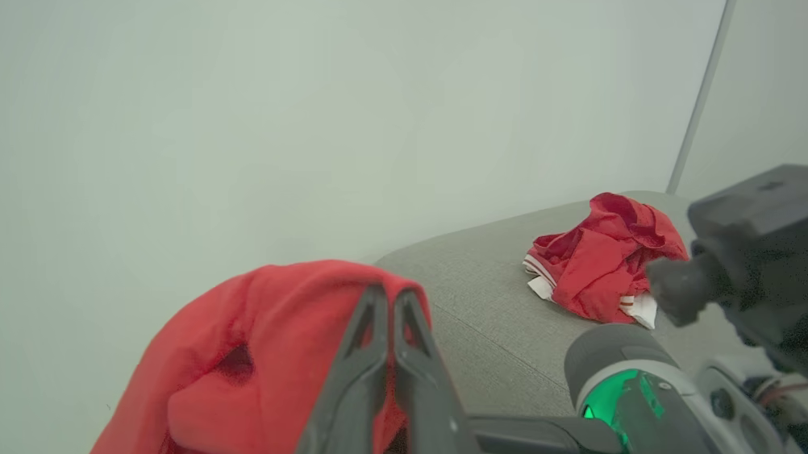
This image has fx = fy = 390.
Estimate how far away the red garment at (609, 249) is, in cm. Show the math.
Actual span ≈ 17.3 cm
Edge pixels: (562, 306), (647, 205)
Span in pixels = √((647 - 562)² + (306 - 205)²) = 132 px
Distance from the camera = focal length × actual span / span in pixels = 390 × 17.3 / 132 = 51.1 cm
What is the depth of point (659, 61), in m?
1.15
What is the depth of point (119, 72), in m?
0.42
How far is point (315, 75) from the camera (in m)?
0.56
